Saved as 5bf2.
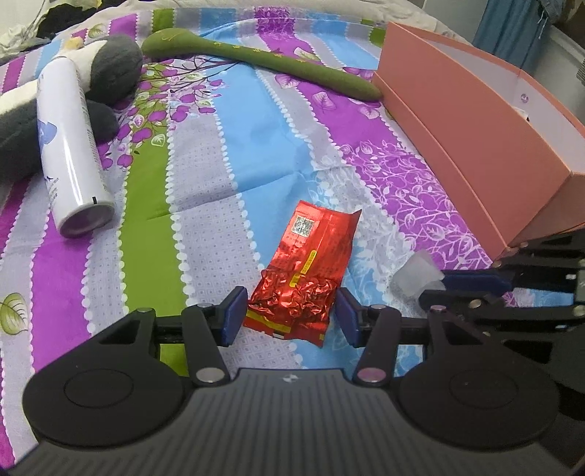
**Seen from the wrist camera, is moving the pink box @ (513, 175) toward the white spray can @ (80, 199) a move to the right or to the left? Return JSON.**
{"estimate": "left"}

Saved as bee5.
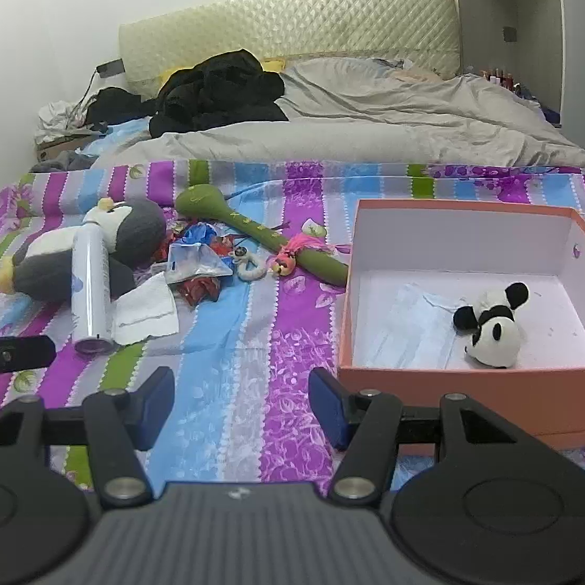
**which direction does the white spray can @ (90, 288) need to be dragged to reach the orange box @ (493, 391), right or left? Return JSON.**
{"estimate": "right"}

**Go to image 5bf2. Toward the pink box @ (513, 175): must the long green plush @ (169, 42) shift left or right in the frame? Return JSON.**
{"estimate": "right"}

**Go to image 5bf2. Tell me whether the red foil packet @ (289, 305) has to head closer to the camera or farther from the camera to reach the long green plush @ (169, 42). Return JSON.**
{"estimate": "farther"}

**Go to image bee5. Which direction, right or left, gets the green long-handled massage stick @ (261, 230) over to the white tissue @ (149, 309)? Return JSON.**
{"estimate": "left"}

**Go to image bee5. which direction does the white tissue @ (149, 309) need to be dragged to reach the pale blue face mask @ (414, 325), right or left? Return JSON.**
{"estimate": "right"}

